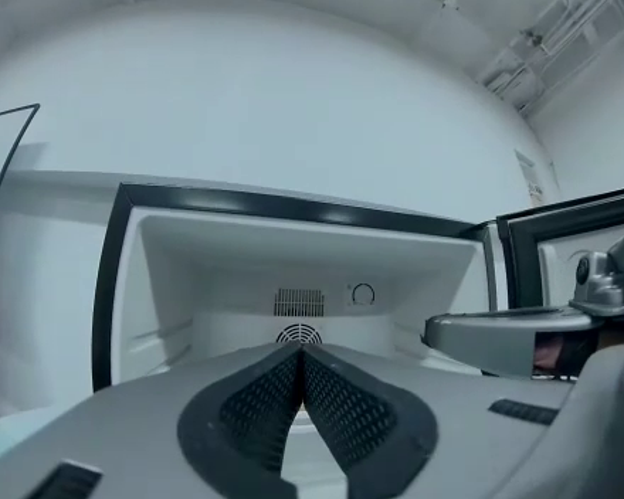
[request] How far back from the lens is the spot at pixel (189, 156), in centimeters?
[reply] 61.4 centimeters
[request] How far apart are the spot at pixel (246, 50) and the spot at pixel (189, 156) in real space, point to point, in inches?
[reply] 26.6 inches
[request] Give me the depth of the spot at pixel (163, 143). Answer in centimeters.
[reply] 59.7 centimeters
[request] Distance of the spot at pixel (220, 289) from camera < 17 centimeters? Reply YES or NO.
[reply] NO
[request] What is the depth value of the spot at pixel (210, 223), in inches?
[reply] 6.5 inches
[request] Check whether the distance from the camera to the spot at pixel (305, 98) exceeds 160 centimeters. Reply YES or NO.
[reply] NO
